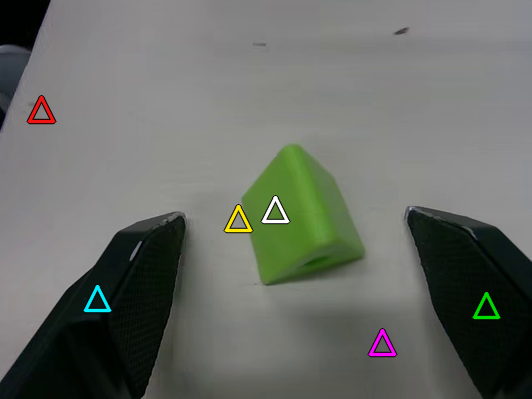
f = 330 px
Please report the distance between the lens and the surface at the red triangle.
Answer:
4.8 inches.
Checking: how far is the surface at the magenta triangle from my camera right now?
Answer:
3.4 inches.
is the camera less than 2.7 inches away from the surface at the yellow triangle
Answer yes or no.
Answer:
No.
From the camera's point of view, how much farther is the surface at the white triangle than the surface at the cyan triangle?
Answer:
1.0 inches.
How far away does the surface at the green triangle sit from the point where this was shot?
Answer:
2.6 inches.
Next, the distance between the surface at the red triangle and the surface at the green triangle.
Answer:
6.0 inches.
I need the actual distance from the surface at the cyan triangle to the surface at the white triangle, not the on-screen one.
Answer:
1.7 inches.
